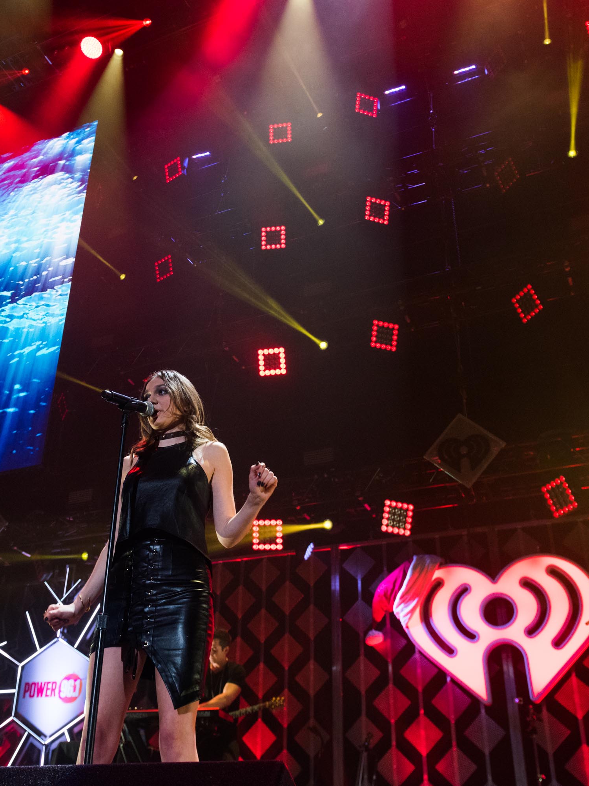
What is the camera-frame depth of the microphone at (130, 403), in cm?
200.8
